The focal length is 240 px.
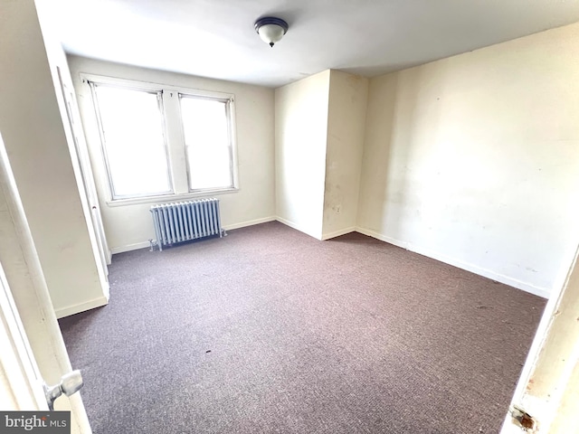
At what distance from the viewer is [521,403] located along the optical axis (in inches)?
16.4

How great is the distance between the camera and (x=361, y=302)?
2244 mm

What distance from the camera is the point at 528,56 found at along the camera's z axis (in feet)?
7.00

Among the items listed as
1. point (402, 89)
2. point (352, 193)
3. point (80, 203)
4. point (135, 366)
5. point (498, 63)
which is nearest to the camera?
point (135, 366)

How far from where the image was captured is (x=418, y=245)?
3270 millimetres

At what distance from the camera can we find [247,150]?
13.3 feet

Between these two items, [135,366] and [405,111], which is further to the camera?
[405,111]

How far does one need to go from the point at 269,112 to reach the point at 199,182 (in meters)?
1.67

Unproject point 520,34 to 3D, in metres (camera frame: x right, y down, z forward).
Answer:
(2.00, -1.58, 2.09)

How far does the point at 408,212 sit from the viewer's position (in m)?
3.32

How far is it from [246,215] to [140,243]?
167cm

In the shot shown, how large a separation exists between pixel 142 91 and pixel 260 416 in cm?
365

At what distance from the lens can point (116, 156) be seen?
3.09 m

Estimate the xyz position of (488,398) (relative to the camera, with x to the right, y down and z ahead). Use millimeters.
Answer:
(1159, 1054, 1398)

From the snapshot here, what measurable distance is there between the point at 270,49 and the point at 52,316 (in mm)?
2674

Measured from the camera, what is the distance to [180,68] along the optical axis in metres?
3.00

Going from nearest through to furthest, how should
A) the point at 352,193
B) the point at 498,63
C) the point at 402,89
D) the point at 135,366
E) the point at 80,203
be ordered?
the point at 135,366 < the point at 80,203 < the point at 498,63 < the point at 402,89 < the point at 352,193

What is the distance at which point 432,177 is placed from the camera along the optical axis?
9.84 feet

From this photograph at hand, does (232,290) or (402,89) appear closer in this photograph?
(232,290)

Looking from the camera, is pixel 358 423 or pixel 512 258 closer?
pixel 358 423

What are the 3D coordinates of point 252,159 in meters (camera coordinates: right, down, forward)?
(-0.63, -0.99, 4.14)

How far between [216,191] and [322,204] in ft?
5.60

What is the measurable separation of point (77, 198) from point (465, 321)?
3.29 m
